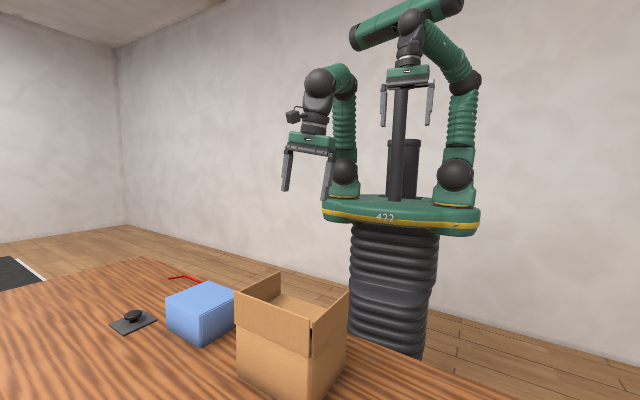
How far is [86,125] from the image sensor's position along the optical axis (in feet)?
15.703

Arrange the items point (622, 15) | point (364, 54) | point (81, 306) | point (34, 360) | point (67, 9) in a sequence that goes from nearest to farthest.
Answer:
1. point (34, 360)
2. point (81, 306)
3. point (622, 15)
4. point (364, 54)
5. point (67, 9)

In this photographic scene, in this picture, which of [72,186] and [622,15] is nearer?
[622,15]

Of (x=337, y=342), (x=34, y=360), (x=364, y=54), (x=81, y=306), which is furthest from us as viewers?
(x=364, y=54)

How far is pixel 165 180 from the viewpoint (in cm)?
459.8

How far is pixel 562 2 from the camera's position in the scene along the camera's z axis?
5.991 ft

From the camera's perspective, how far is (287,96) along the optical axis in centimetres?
309.5

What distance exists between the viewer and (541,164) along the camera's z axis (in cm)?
196.7

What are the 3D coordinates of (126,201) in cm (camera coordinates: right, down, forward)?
(-395.2, 3.1, 541.8)

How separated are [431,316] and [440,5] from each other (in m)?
2.340

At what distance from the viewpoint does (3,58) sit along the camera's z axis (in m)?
3.908

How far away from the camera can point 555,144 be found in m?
1.916

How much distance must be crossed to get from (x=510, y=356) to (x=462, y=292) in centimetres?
54.9

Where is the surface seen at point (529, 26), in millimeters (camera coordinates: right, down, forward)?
(1522, -1260, 1927)

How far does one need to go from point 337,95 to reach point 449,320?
2249mm

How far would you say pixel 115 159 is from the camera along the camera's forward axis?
5.210 metres

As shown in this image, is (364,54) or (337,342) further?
(364,54)

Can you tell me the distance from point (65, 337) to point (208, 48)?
155.60 inches

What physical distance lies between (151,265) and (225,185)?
2.572 meters

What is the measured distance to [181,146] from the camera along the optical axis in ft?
13.983

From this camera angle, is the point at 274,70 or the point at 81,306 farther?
the point at 274,70

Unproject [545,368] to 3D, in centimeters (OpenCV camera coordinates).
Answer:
(150.4, 112.4, 177.0)

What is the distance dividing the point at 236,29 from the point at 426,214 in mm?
3689
